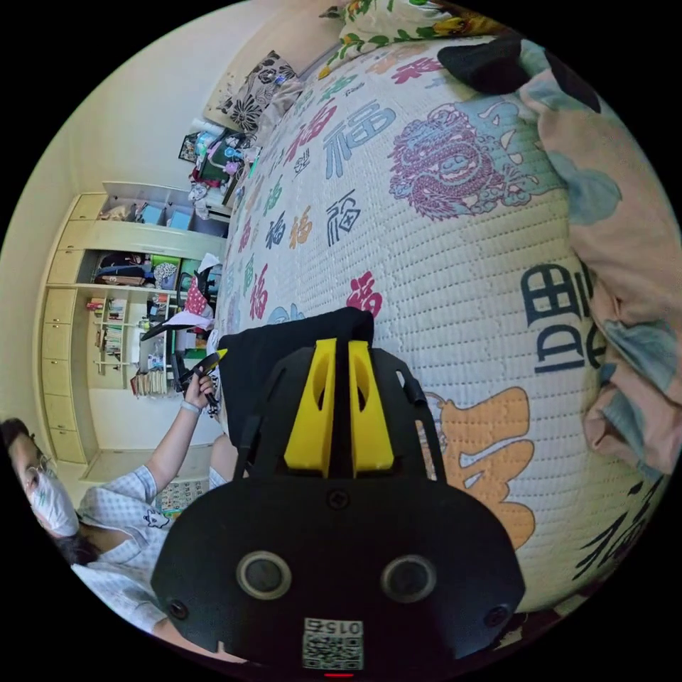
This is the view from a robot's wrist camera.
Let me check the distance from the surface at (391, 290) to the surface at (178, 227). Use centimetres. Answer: They're about 323 cm apart.
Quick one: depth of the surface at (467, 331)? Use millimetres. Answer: I'd estimate 117 mm.
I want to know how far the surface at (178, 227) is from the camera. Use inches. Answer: Roughly 74 in.
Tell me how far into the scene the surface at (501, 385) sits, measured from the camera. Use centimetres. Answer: Roughly 10 cm from the viewpoint.
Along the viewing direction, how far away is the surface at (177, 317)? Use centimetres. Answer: It's roughly 114 cm from the lens.
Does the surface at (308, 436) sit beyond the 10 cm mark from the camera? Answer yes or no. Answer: no
